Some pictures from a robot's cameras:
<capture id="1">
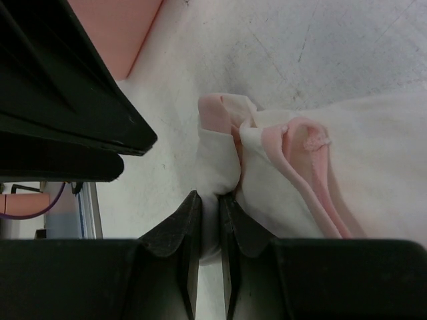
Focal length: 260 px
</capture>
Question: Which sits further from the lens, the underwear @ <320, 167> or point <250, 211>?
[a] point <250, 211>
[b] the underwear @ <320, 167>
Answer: [a] point <250, 211>

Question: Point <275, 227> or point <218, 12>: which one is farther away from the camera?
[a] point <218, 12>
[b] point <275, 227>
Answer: [a] point <218, 12>

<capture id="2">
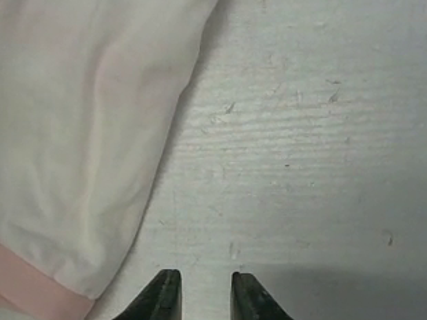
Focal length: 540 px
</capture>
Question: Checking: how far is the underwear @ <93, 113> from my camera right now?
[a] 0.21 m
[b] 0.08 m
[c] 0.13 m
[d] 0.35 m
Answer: [a] 0.21 m

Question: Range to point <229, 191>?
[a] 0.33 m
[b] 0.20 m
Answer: [b] 0.20 m

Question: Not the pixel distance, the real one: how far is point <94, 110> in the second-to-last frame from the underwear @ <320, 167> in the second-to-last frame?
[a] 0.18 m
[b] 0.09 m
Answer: [b] 0.09 m

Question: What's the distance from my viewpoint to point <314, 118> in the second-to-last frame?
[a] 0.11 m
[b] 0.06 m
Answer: [a] 0.11 m

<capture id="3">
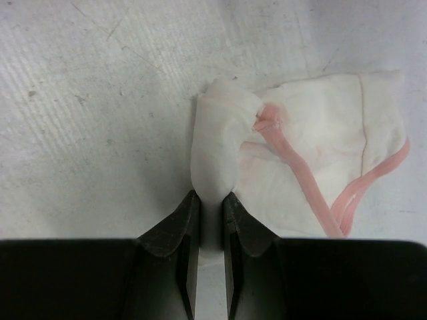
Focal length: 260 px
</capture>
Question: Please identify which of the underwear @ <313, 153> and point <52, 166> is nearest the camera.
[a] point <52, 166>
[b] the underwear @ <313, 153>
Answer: [a] point <52, 166>

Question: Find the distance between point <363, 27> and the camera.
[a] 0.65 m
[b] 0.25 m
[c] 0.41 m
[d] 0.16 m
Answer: [d] 0.16 m

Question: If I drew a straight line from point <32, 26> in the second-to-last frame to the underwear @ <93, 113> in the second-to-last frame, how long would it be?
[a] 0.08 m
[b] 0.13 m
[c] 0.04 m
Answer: [c] 0.04 m

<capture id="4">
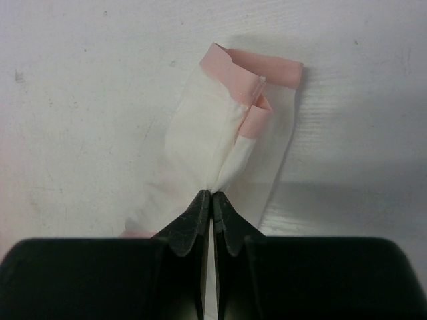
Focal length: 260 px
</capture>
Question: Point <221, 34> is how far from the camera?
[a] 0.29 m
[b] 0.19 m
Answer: [b] 0.19 m

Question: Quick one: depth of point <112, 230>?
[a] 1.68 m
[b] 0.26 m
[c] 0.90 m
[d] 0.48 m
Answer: [b] 0.26 m

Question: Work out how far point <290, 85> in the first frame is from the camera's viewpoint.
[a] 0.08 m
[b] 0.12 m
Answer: [b] 0.12 m

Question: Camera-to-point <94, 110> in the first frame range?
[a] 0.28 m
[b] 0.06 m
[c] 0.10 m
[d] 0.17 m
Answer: [c] 0.10 m

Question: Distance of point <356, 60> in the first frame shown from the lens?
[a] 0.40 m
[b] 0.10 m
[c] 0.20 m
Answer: [b] 0.10 m

